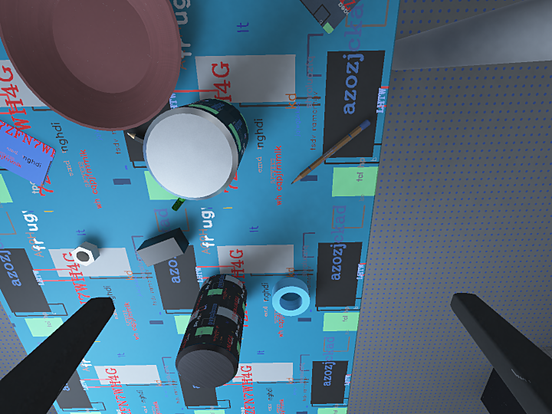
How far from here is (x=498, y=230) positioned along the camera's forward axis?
3.990 feet

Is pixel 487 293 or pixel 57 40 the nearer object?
pixel 57 40

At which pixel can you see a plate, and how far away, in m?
(95, 57), 0.290 m

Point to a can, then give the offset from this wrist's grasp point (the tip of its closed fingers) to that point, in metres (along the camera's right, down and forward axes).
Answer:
[196, 148], offset (-0.062, -0.075, 0.128)

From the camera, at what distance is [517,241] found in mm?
1239

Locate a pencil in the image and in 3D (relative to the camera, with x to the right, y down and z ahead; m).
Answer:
[333,150], at (0.064, -0.063, 0.327)

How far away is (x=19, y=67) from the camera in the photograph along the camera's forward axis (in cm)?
27.7

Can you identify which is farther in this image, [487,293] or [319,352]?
[487,293]

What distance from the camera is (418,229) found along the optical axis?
1212 millimetres

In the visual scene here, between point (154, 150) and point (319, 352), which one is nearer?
point (154, 150)

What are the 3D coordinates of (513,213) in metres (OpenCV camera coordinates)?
(0.967, 0.027, 1.185)

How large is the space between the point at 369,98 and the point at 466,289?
1383 millimetres

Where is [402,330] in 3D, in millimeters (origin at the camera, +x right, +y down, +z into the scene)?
(626, 614, 1442)

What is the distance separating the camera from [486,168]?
110.7cm

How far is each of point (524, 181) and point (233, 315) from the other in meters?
1.305

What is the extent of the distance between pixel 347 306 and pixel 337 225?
0.137 m

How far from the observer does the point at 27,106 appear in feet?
1.025

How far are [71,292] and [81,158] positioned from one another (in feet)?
0.674

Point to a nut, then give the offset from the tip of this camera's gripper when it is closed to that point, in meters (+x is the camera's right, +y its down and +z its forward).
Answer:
[82, 256], offset (-0.256, 0.034, 0.289)

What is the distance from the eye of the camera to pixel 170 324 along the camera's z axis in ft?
1.442

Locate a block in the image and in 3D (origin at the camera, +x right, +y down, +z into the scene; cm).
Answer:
[163,247], at (-13.7, 4.9, 35.5)

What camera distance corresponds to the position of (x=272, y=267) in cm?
39.9

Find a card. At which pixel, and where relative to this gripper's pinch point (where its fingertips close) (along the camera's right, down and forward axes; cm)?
[24, 154], offset (-28.9, -9.1, 23.8)
